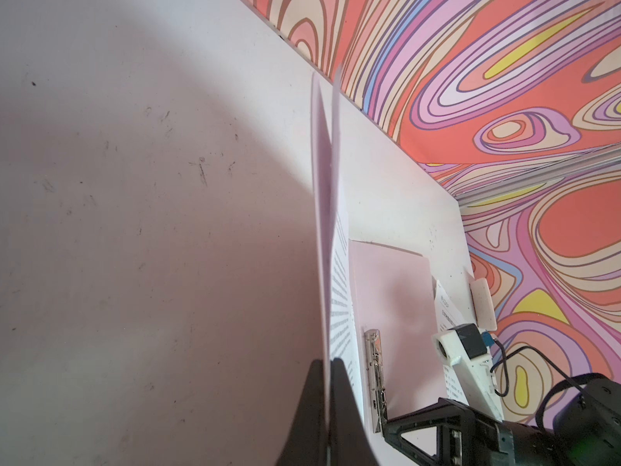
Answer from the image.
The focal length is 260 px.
**Question:** Find which of the spot at (451, 82) and the spot at (175, 146) lies farther from the camera.
**Answer:** The spot at (451, 82).

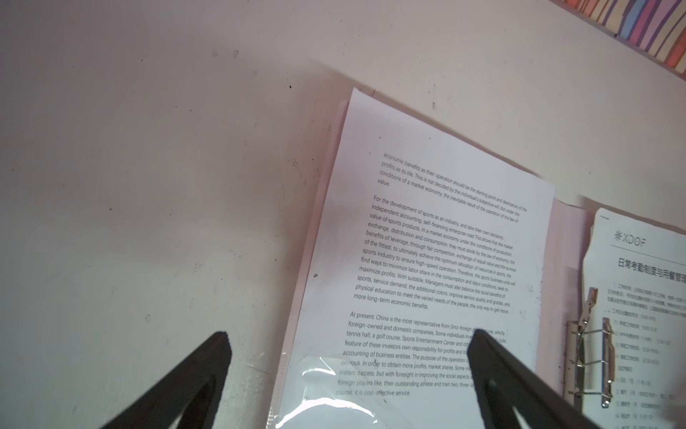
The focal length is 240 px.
**Question:** Find which of the spot at (73, 82) and the spot at (601, 170) lies farther from the camera.
**Answer:** The spot at (601, 170).

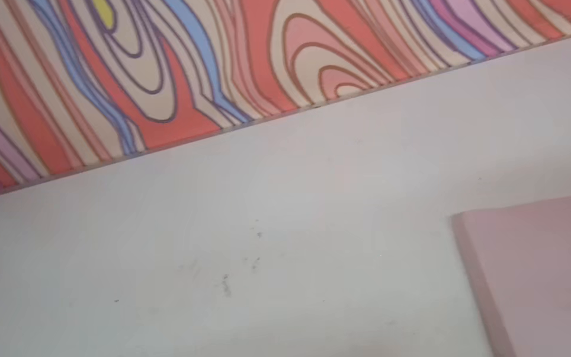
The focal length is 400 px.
**Question:** Find which of the spot at (284, 16) and the spot at (374, 236) lies farther from the camera.
**Answer:** The spot at (284, 16).

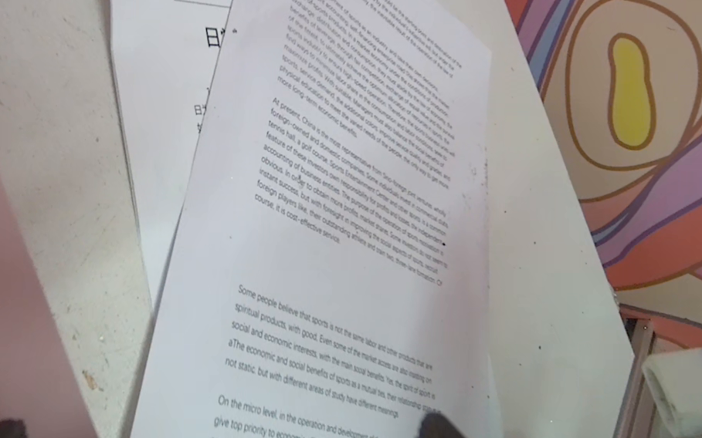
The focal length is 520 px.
**Question:** Find which of the spot at (450, 253) and the spot at (624, 123) lies farther from the camera.
**Answer:** The spot at (624, 123).

